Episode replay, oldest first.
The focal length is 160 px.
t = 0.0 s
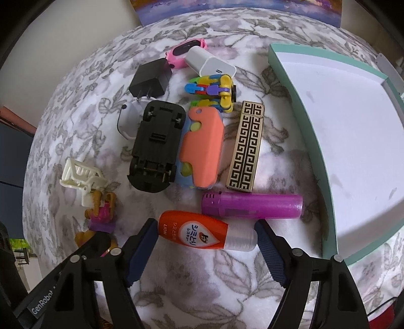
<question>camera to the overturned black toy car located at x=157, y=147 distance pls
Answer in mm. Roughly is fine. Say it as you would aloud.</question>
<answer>one hundred nine millimetres</answer>
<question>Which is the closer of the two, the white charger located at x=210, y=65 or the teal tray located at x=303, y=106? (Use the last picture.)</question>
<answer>the teal tray</answer>
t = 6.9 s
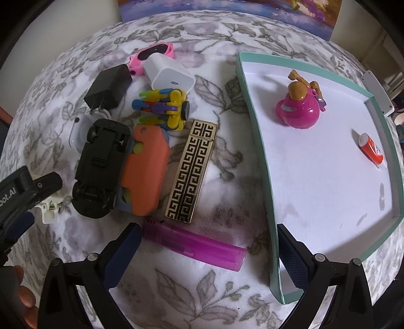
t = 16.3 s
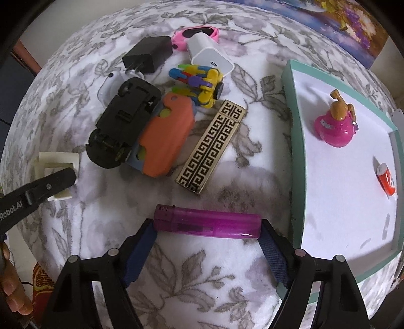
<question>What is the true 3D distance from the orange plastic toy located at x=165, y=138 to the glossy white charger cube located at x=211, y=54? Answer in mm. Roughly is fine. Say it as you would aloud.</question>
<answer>eighty-six millimetres</answer>
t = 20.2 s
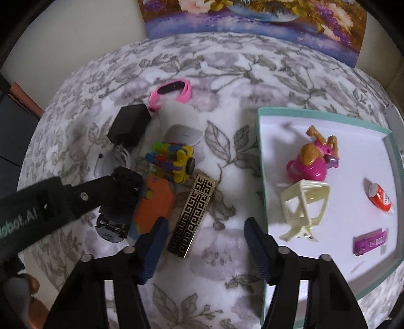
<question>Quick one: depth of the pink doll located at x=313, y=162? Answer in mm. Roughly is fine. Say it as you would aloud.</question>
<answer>one hundred eight millimetres</answer>
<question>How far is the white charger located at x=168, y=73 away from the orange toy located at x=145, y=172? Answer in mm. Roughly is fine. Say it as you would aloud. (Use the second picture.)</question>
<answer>eighty-five millimetres</answer>
